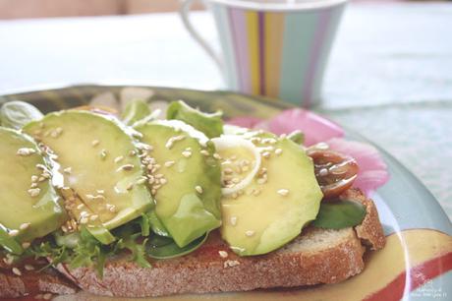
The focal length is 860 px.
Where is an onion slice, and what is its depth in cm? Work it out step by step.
Position in the image: (238, 144)
Edge pixels: (232, 135), (245, 186)
Apparent size = √((245 - 232)² + (186 - 135)²) = 53 px
Real size ≈ 2.1 cm
Depth = focal length · real size / apparent size = 860 · 2.1 / 53 = 34.1 cm
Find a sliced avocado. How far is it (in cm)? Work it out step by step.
Position in the image: (96, 163)
Edge pixels: (55, 113), (140, 214)
Apparent size = √((140 - 55)² + (214 - 113)²) = 132 px
Real size ≈ 5.1 cm
Depth = focal length · real size / apparent size = 860 · 5.1 / 132 = 33.2 cm
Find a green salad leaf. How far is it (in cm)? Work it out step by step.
Position in the image: (171, 247)
Edge pixels: (147, 249), (204, 241)
Apparent size = √((204 - 147)² + (249 - 241)²) = 58 px
Real size ≈ 2.1 cm
Depth = focal length · real size / apparent size = 860 · 2.1 / 58 = 31.1 cm
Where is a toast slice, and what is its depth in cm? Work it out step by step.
Position in the image: (243, 271)
Edge pixels: (81, 286), (384, 242)
Apparent size = √((384 - 81)² + (286 - 242)²) = 306 px
Real size ≈ 11.4 cm
Depth = focal length · real size / apparent size = 860 · 11.4 / 306 = 32.0 cm
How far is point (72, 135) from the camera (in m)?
0.348
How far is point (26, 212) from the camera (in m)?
0.309
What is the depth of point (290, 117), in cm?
40.6
